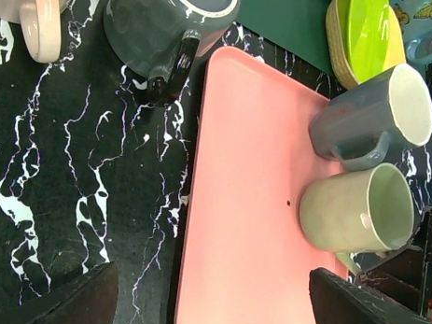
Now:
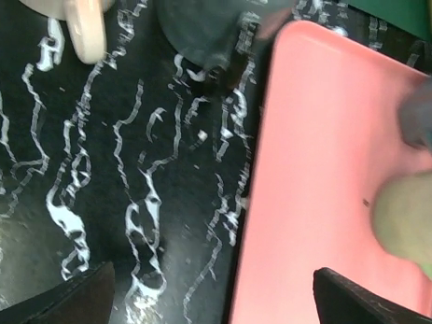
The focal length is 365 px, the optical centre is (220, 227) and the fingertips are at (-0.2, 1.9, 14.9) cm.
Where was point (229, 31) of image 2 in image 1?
[173, 46]
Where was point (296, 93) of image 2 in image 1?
[227, 107]
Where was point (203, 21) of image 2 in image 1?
[150, 35]
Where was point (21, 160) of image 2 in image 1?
out of view
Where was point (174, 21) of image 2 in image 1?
[121, 34]
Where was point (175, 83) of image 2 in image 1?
[121, 89]
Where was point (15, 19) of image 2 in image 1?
out of view
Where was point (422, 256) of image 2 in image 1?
[342, 241]
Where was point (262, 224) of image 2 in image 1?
[203, 220]
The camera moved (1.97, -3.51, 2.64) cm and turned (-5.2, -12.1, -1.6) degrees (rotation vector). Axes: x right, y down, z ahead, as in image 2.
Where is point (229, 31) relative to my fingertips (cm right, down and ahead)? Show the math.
Same point in image 1: (173, 46)
Lens distortion: small
With the camera's turn undone = (173, 46) rotated by (5.2, 12.1, 1.6) degrees = (256, 3)
Disparity in y = 3 - 31 = -28 px
Pixels from centre = 3 - 227 = -224 px
Depth = (focal length * move down - pixels from centre * move ahead) / disparity = (365 * (-3.51) - (-224) * 2.64) / (-28) = (-1281.15 - (-591.36)) / (-28) = -689.79 / (-28) = 24.6 cm
Right of the camera ≈ 0.6 cm
Down from the camera ≈ -13.4 cm
Offset = (right, down, depth) - fingertips = (0.6, -13.4, 24.6) - (-0.2, 1.9, 14.9) = (0.8, -15.3, 9.7) cm
If I closed now, would that point be between the fingertips? no
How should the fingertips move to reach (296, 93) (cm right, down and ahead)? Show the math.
Same point in image 1: (227, 107)
Lens distortion: small
With the camera's turn undone = (227, 107) rotated by (5.2, 12.1, 1.6) degrees = (311, 66)
Disparity in y = 66 - 93 = -27 px
Pixels from centre = 66 - 227 = -161 px
Depth = (focal length * move down - pixels from centre * move ahead) / disparity = (365 * (-3.51) - (-161) * 2.64) / (-27) = (-1281.15 - (-425.04)) / (-27) = -856.11 / (-27) = 31.7 cm
Right of the camera = (x - centre x) * depth / focal length = (296 - 220) * 31.7 / 365 = 6.6 cm
Down from the camera = (y - centre y) * depth / focal length = (93 - 227) * 31.7 / 365 = -11.6 cm
Offset = (right, down, depth) - fingertips = (6.6, -11.6, 31.7) - (-0.2, 1.9, 14.9) = (6.8, -13.5, 16.8) cm
If I closed now, would that point be between the fingertips? no
